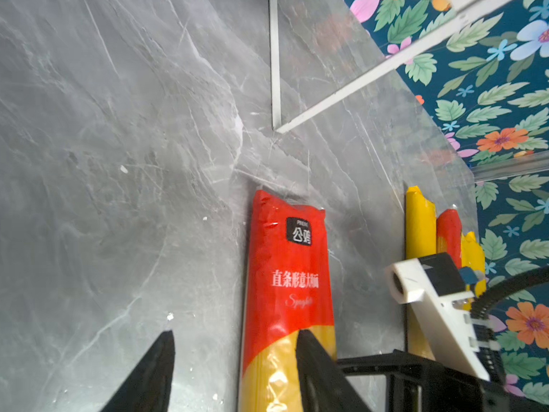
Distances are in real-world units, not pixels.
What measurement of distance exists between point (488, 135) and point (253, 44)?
689 millimetres

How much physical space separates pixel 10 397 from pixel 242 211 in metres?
0.180

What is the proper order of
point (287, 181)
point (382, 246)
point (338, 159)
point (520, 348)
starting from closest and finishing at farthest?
point (287, 181)
point (338, 159)
point (382, 246)
point (520, 348)

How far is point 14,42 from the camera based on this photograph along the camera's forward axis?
124 millimetres

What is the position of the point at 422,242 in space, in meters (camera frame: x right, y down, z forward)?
(0.226, 0.053, 0.413)

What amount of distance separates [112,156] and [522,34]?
2.185ft

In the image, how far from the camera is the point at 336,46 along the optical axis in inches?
14.82

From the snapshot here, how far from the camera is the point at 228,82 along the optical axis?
231mm

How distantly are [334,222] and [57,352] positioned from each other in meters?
0.278

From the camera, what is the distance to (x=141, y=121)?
16.9 centimetres

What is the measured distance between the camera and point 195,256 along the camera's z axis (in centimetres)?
18.3

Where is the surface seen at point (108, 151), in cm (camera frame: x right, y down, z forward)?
(-11.6, -3.5, 15.1)

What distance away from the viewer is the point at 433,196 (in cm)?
54.2

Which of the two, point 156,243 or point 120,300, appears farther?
point 156,243

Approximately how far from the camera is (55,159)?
13.0 centimetres

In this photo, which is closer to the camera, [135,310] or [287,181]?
[135,310]

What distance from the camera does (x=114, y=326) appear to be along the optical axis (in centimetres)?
13.9

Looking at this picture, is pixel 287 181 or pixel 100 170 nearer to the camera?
pixel 100 170

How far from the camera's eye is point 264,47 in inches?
10.69

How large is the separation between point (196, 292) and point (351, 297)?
20.4 centimetres

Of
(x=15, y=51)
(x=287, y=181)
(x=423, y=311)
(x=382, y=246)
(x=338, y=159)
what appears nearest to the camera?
(x=15, y=51)

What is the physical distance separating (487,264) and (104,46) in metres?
0.920

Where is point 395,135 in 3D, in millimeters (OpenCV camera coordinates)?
(209, -117, 464)
